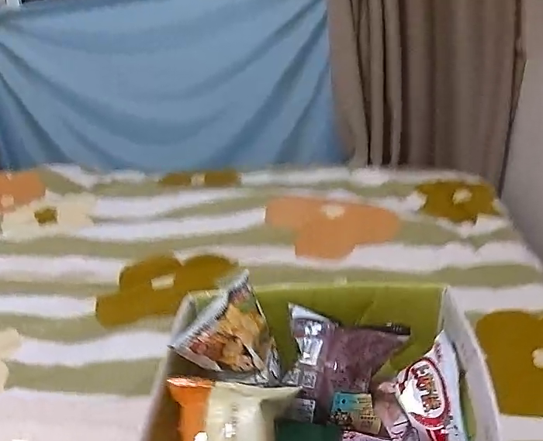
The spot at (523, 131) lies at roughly 1.23 metres from the camera.
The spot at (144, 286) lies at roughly 0.92 metres from the camera.
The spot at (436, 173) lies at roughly 1.30 metres from the camera.
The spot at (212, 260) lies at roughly 0.97 metres from the camera.
